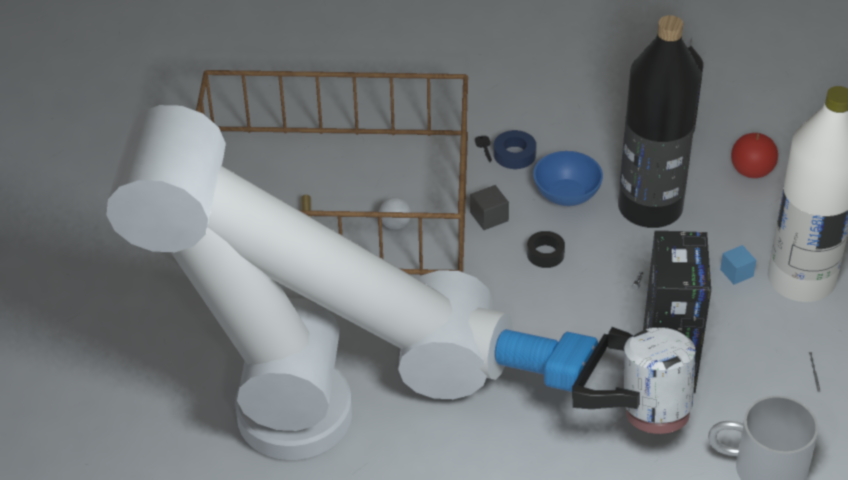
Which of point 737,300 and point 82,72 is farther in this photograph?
point 82,72

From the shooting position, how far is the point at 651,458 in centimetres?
204.0

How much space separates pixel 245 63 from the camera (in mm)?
2553

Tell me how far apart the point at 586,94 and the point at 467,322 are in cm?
57.8

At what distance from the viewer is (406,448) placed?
6.743 ft

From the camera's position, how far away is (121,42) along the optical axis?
259.1cm

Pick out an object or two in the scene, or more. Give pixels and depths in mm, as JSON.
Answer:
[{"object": "bottle", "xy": [659, 129], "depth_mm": 2179}]

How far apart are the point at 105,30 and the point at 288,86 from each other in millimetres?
313

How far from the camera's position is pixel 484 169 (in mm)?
2388

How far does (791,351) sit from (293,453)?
63.0cm

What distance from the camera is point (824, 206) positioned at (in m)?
2.086

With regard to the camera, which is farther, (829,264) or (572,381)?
(829,264)

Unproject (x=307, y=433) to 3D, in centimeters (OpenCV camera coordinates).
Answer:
(-13.6, 22.6, 202.9)

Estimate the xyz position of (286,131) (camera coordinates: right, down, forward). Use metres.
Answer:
(-0.193, -0.153, 2.440)

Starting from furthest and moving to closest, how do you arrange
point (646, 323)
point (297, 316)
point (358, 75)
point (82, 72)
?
point (82, 72) → point (358, 75) → point (646, 323) → point (297, 316)

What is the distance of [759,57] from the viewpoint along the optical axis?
8.354ft

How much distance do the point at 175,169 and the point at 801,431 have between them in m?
0.792

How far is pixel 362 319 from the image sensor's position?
77.93 inches
